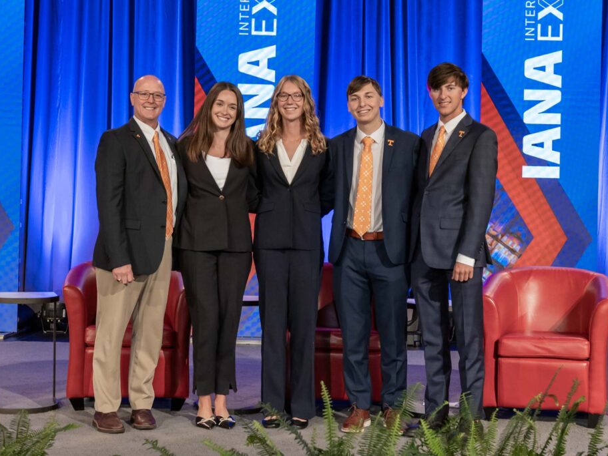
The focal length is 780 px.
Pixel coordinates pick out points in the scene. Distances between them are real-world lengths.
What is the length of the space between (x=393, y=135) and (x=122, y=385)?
5.94 feet

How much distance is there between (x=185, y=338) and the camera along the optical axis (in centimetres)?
386

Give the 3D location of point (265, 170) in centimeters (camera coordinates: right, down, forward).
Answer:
(-18, -26, 356)

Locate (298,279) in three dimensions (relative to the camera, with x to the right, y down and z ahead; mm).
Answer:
(-24, 234, 3553)

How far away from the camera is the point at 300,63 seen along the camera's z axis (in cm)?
605

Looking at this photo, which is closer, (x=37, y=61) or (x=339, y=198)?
(x=339, y=198)

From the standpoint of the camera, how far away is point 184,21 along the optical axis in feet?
20.3

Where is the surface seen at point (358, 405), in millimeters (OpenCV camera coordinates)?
(251, 823, 3621)

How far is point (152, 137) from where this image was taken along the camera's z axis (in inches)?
138

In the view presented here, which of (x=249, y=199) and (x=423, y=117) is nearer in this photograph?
(x=249, y=199)

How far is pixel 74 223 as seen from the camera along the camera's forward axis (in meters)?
6.17

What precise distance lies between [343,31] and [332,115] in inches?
25.9

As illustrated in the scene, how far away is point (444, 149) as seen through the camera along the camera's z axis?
3.37 metres

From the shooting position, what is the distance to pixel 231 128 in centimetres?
360

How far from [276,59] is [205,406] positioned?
10.8ft

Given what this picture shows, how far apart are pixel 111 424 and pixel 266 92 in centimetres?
332

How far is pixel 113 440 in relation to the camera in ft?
10.9

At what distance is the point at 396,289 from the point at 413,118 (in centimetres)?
293

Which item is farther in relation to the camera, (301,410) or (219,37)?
(219,37)

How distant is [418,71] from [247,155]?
3.05m

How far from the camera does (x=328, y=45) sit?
6.17m
